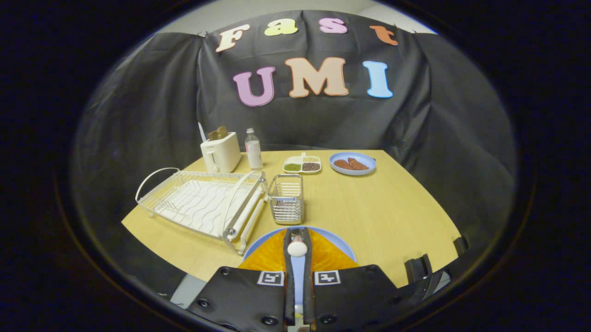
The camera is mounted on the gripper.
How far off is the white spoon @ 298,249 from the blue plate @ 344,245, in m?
0.210 m
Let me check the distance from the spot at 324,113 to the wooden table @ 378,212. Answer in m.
0.679 m
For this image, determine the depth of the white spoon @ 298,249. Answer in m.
0.098 m
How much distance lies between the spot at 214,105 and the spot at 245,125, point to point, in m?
0.305 m
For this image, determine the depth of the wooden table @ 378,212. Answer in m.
0.357 m
